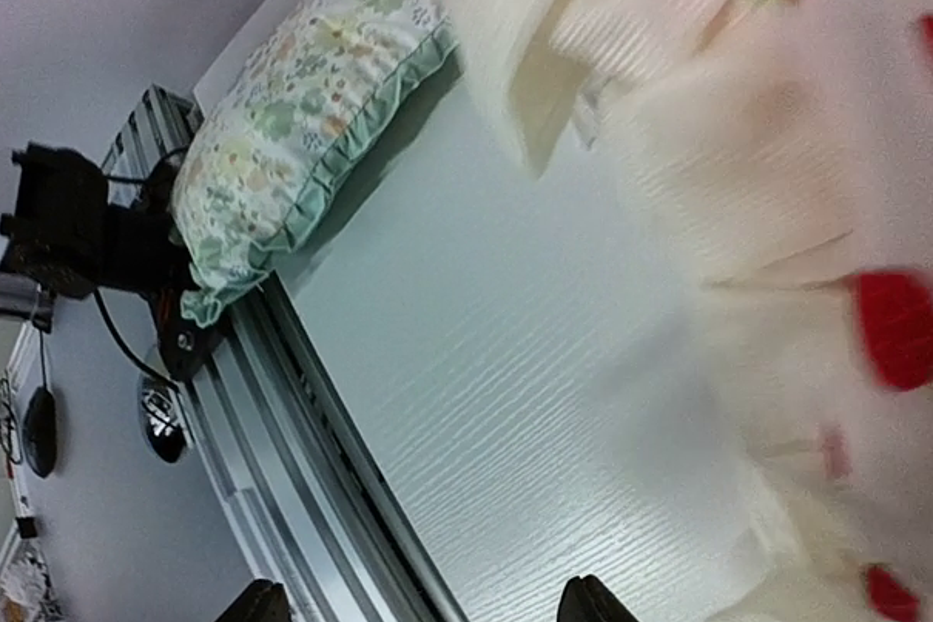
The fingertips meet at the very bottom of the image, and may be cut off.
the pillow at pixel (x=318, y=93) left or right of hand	Left
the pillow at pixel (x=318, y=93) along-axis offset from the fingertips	23.4 cm
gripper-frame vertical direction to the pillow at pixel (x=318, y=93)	Up
